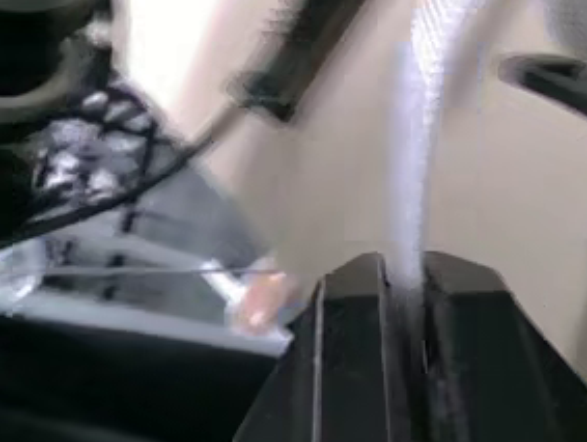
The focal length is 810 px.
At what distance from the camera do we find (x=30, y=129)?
285mm

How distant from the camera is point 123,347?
0.843 m

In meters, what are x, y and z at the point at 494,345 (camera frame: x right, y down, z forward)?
(0.018, 0.011, 0.073)

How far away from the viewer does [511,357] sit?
0.071 meters

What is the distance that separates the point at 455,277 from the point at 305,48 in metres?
0.072

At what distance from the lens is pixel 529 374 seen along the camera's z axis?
0.070m

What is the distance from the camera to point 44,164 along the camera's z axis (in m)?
0.306

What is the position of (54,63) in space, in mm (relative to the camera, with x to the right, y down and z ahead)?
(-76, -50, 262)

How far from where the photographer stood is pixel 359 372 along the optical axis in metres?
0.071

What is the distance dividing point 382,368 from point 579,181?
93 mm

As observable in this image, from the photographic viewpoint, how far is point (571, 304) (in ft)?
0.477

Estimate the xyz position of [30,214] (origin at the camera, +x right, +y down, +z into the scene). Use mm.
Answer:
(-99, -2, 312)

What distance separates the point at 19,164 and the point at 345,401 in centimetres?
25.0

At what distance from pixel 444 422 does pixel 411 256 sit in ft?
0.093

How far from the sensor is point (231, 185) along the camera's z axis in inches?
11.73

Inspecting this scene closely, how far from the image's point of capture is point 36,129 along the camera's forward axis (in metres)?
0.287
